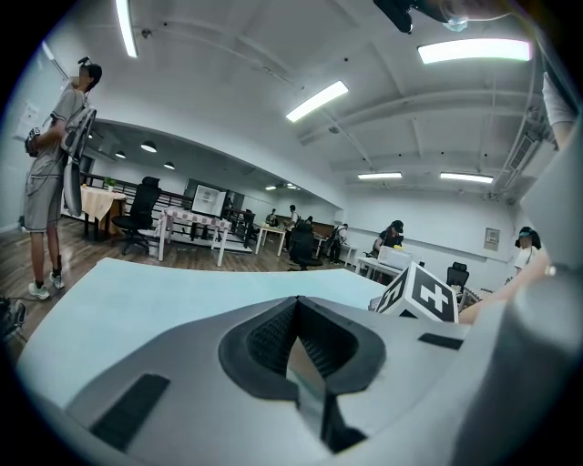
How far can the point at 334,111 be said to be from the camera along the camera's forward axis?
2286mm

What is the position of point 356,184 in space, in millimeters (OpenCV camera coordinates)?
(2338, -1744, 4675)

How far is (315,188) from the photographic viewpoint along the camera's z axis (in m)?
4.230

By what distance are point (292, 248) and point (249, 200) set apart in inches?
147.05

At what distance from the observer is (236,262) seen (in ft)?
7.900

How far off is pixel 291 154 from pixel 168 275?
394.7cm

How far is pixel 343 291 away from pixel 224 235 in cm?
193.2

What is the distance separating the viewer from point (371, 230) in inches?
170.76

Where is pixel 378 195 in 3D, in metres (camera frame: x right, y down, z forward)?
(2.948, -1.256, 4.242)

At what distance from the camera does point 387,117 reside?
5.708 ft

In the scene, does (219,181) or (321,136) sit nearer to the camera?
(321,136)

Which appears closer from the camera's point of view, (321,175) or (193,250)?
(193,250)

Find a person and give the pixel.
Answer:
(56,173)

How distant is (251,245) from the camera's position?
4.077 meters

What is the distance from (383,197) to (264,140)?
408.7 cm

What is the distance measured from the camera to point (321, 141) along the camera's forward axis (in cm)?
338.2

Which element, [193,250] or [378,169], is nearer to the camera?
[193,250]

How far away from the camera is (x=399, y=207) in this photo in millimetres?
3718
